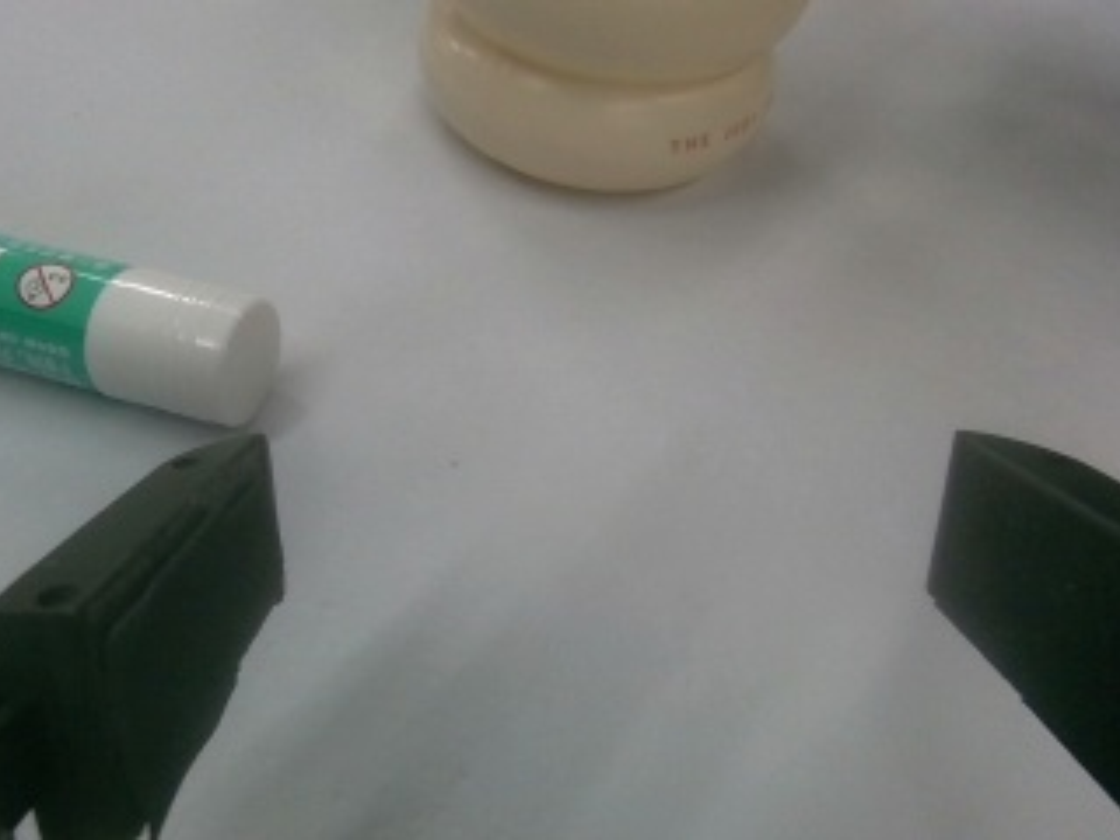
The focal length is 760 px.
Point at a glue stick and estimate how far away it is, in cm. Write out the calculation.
Pixel: (148, 337)
Edge pixels: (12, 368), (42, 245)
Apparent span = √((42 − 12)² + (368 − 245)²) = 127 px
Actual span ≈ 2.3 cm
Depth = focal length × actual span ÷ apparent span = 760 × 2.3 ÷ 127 = 13.8 cm
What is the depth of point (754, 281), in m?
0.194
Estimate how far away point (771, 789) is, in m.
0.121
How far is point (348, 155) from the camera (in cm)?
20.6
